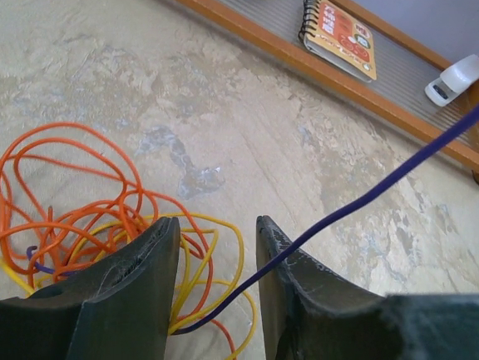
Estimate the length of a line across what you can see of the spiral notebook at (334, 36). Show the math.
Real span ~ 9.1 cm
Edge pixels: (303, 13), (376, 67)
Apparent span = sqrt((376 - 303)**2 + (67 - 13)**2) = 91 px
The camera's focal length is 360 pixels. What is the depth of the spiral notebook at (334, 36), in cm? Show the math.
Distance from the camera = focal length * real span / apparent span = 360 * 9.1 / 91 = 36.0 cm
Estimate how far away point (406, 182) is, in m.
0.317
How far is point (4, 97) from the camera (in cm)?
19.8
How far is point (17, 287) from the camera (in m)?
0.152
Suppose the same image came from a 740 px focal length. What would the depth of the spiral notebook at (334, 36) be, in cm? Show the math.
Distance from the camera = focal length * real span / apparent span = 740 * 9.1 / 91 = 74.0 cm
